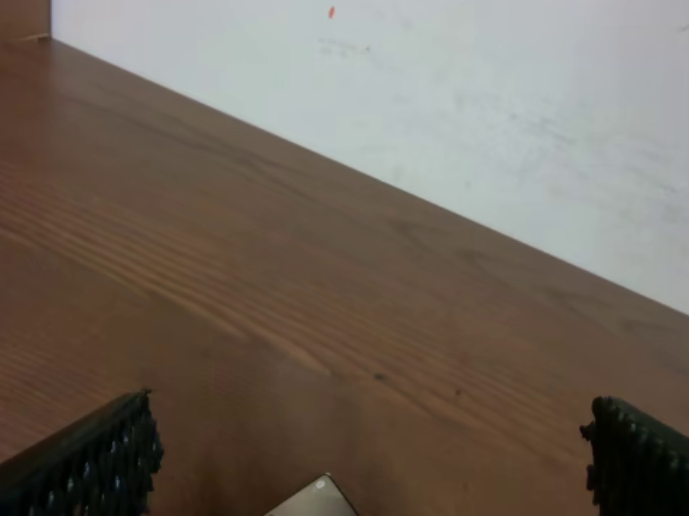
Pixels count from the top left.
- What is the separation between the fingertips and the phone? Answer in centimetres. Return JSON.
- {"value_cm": 18.8}
